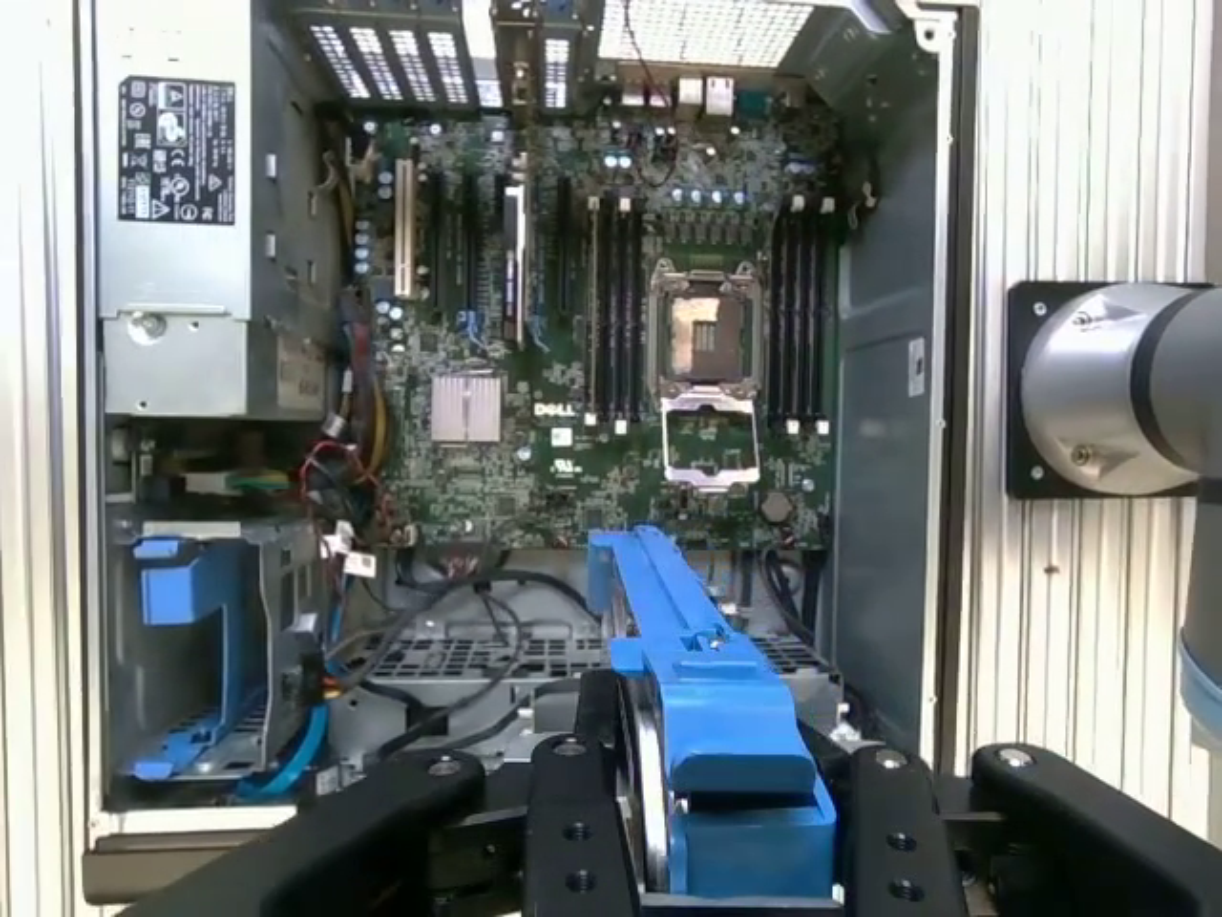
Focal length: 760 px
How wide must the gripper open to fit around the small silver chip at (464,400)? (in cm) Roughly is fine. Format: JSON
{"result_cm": 4}
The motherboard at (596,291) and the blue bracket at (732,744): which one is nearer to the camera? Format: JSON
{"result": "blue bracket"}
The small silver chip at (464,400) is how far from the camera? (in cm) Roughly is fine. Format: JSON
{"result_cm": 49}
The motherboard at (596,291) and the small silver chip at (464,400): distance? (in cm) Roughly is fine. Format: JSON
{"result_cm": 11}
